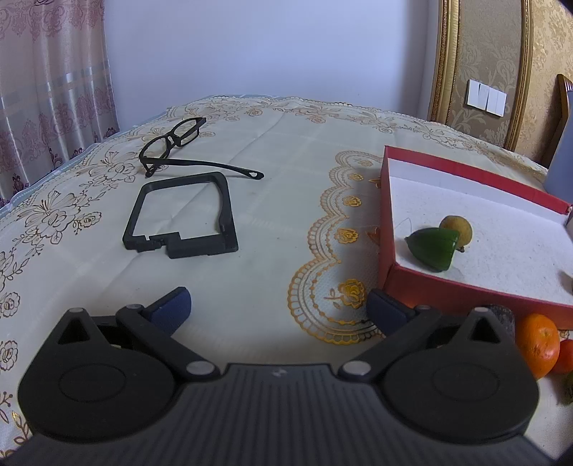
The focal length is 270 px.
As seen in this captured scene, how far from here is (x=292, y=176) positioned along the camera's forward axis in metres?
0.275

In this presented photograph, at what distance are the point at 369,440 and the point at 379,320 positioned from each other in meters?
0.081

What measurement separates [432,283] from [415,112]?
2.849 ft

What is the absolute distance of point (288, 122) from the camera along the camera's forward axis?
429 mm

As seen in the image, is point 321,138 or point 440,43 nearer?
point 321,138

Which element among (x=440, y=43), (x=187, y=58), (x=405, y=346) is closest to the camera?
(x=405, y=346)

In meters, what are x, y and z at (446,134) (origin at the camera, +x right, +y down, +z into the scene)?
(0.347, -0.191, 0.454)

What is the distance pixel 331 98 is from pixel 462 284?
83.0 centimetres

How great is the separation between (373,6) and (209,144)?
29.34 inches

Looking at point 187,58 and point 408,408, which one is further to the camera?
point 187,58

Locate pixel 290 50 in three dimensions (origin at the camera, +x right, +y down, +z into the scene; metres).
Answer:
(0.038, -0.568, 0.730)

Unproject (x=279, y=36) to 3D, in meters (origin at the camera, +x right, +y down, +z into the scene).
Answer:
(0.001, -0.612, 0.704)

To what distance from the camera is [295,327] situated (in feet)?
0.458

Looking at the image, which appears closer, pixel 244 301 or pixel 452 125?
pixel 244 301

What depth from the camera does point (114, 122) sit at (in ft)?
3.044

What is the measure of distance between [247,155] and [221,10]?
74.0 centimetres

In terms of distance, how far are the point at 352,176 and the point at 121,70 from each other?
105.3 cm

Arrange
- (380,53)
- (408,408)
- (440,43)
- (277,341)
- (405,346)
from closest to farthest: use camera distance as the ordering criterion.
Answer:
(408,408) → (405,346) → (277,341) → (440,43) → (380,53)

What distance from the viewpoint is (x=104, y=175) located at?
28.8cm

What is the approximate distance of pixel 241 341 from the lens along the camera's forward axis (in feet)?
0.431

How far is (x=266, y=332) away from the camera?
137 millimetres

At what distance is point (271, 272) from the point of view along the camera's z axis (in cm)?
17.2

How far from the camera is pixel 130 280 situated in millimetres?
160
